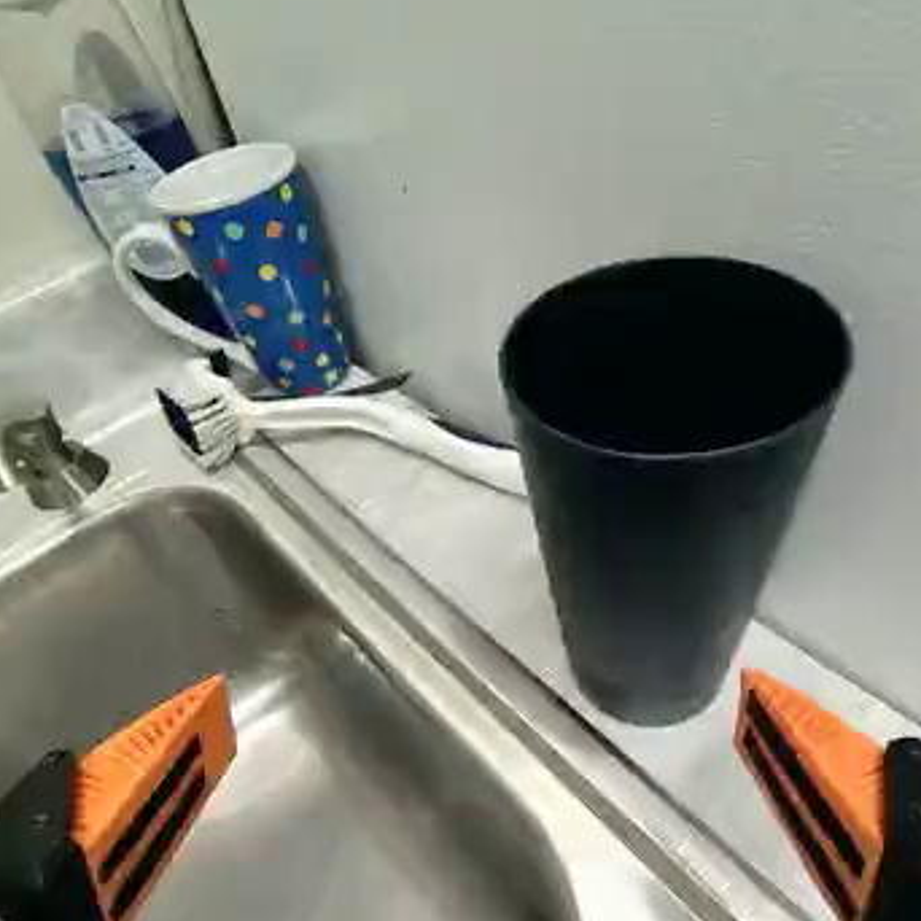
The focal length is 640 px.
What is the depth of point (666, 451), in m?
0.23
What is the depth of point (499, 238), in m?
0.29
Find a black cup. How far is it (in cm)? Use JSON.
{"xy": [663, 534], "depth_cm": 16.5}
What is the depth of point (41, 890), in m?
0.11
